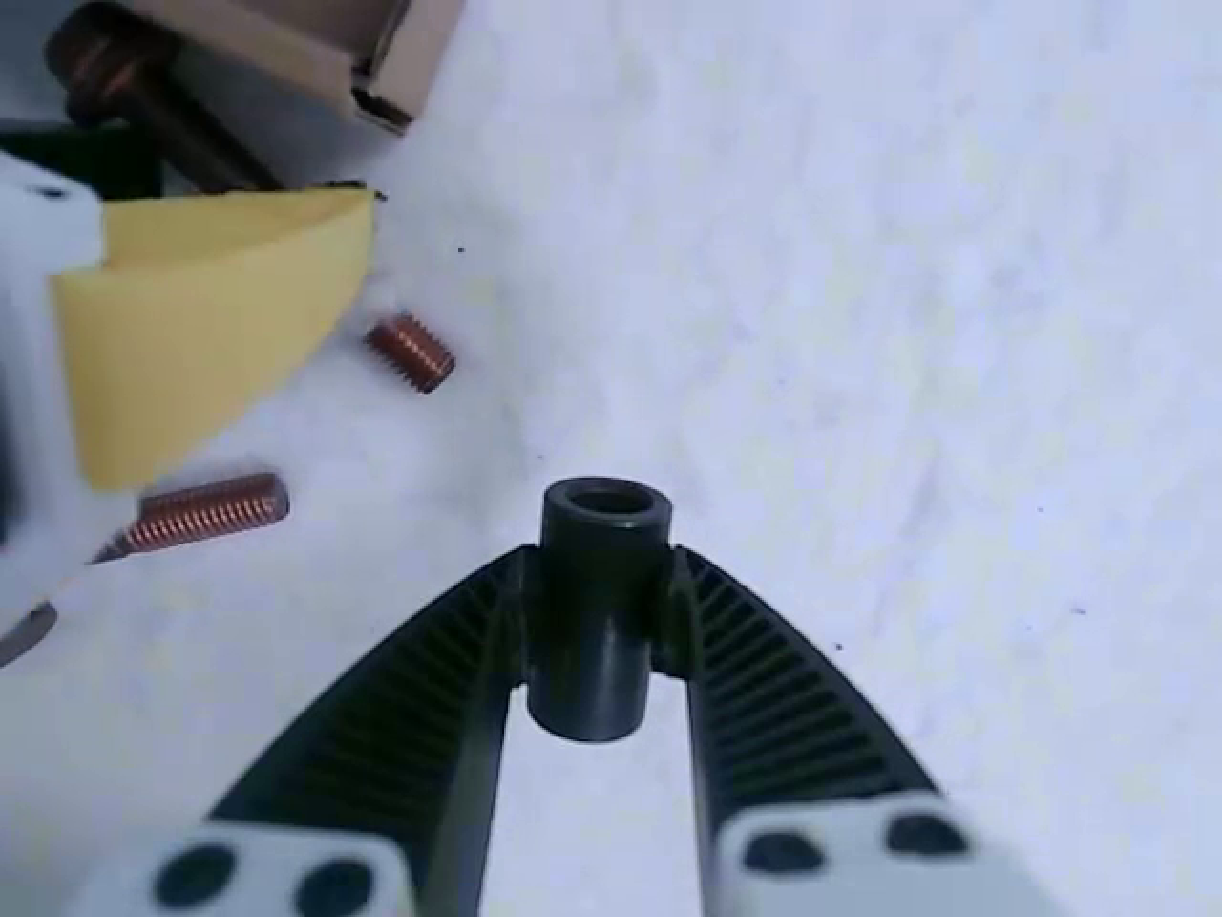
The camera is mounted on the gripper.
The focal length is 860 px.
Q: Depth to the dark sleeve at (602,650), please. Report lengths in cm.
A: 12.6 cm.
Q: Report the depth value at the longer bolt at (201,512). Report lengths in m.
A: 0.151 m.
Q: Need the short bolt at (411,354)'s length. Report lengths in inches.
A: 0.6 in.
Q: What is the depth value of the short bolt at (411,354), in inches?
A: 5.8 in.
